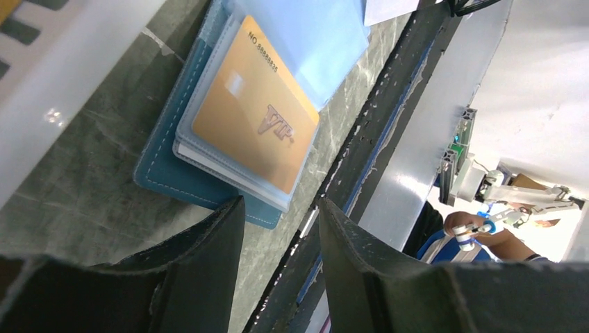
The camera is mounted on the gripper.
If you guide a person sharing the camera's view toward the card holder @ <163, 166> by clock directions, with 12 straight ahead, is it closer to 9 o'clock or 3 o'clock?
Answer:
9 o'clock
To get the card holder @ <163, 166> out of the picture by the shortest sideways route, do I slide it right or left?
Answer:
left
